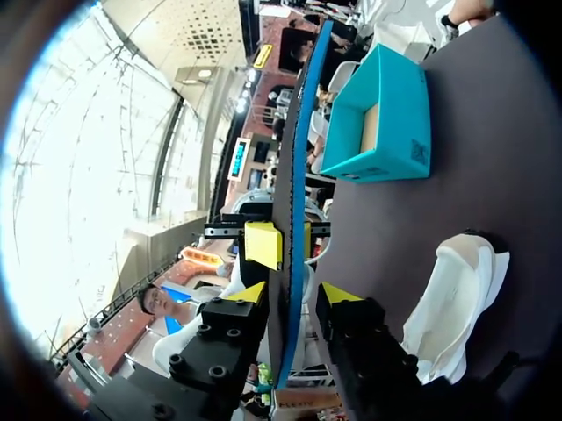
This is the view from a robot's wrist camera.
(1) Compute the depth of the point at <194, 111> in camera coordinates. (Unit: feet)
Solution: 17.4
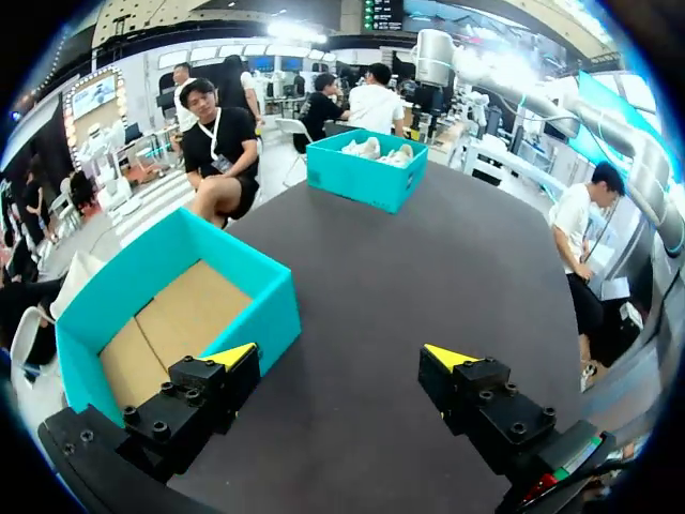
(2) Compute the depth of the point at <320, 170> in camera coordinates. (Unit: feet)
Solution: 2.1
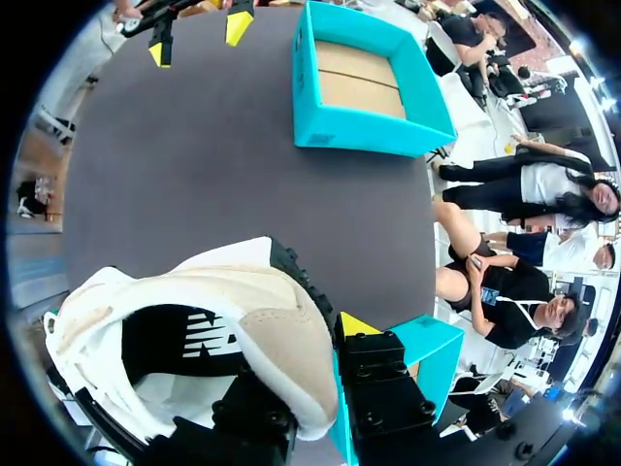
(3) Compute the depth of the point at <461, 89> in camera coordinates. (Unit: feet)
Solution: 3.6
